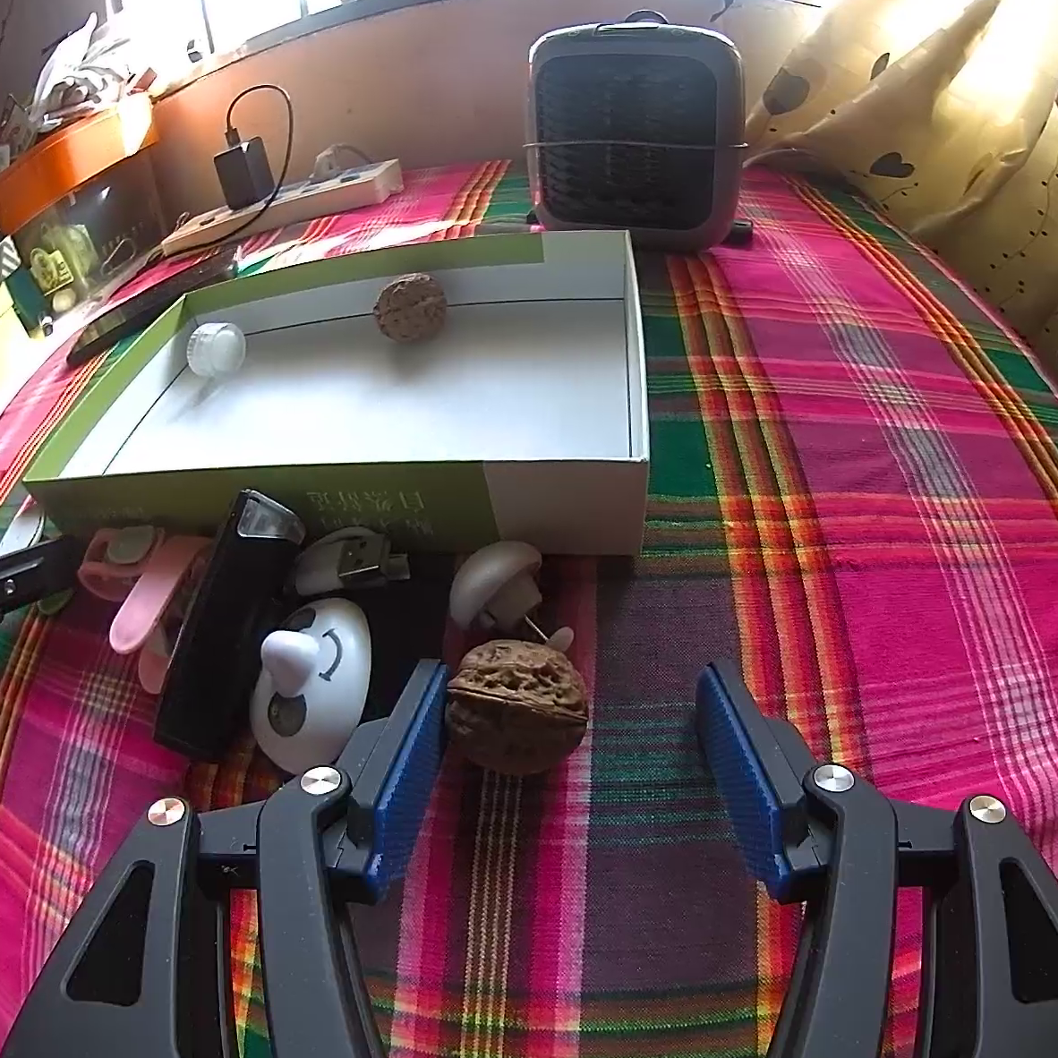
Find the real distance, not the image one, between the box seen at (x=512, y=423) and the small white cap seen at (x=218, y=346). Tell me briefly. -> Somewhere around 0.157 m.
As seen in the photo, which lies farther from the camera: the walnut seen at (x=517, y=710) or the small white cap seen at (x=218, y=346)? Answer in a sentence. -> My answer is the small white cap.
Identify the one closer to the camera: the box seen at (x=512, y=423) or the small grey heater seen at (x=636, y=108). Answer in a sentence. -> I'd say the box.
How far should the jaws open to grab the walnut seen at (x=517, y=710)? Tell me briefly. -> 0.028 m wide.
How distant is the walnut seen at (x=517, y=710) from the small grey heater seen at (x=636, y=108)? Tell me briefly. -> About 0.272 m, straight-line.
